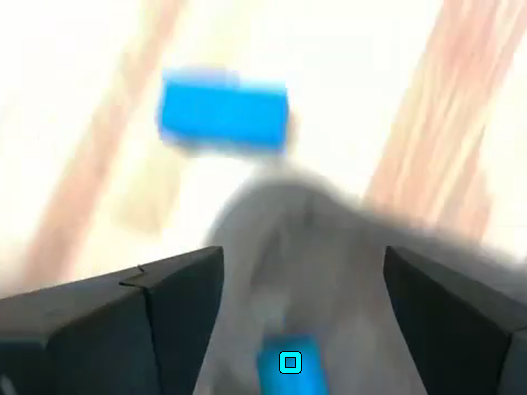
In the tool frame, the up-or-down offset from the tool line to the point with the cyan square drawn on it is 7.4 cm down.
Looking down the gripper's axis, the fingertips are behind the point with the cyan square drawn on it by 3.6 cm.
